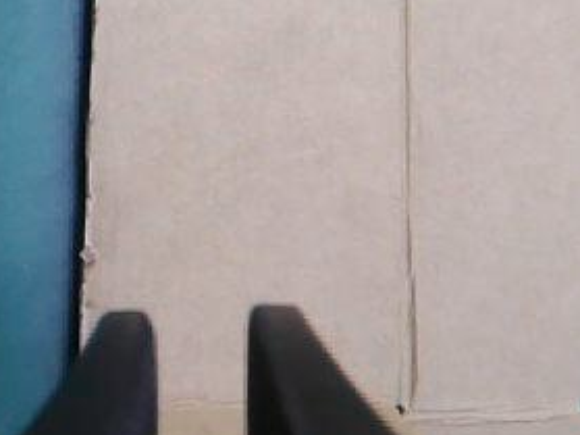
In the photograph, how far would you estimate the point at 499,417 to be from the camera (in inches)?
13.21

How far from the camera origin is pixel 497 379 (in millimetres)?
336

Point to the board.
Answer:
(475,82)

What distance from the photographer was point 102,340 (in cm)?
10.7

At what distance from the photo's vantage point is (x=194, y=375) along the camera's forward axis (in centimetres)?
30.1

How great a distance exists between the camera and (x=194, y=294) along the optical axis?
0.303 metres

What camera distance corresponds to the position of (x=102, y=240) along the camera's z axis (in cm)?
29.3

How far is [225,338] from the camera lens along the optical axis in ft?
1.002

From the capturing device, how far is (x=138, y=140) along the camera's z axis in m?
0.297

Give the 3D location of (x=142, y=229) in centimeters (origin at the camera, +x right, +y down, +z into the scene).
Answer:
(-4.3, 0.4, 29.7)
